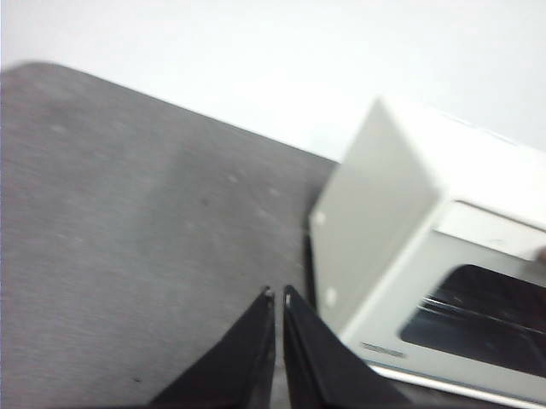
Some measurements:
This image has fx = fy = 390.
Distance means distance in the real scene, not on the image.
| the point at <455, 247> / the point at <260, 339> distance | 8 inches |
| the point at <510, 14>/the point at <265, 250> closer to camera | the point at <265, 250> |
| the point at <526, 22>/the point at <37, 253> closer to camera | the point at <37, 253> |
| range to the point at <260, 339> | 3 inches |
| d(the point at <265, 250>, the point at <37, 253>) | 9 inches |
